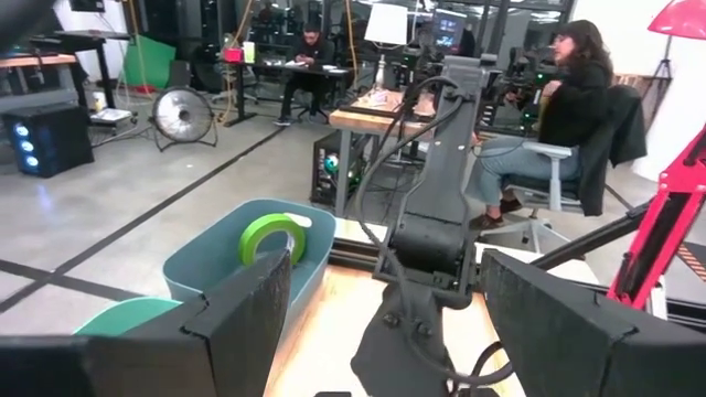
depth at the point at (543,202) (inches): 79
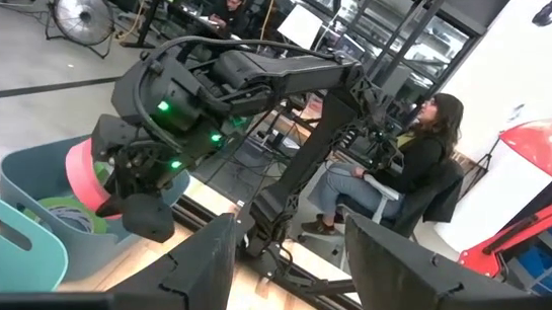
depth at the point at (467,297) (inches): 2
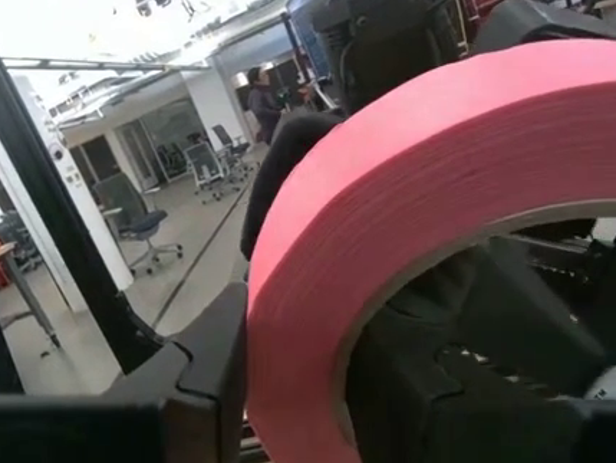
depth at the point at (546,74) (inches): 3
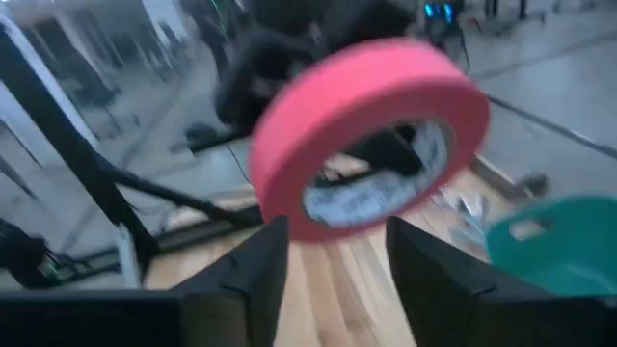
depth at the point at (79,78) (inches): 156
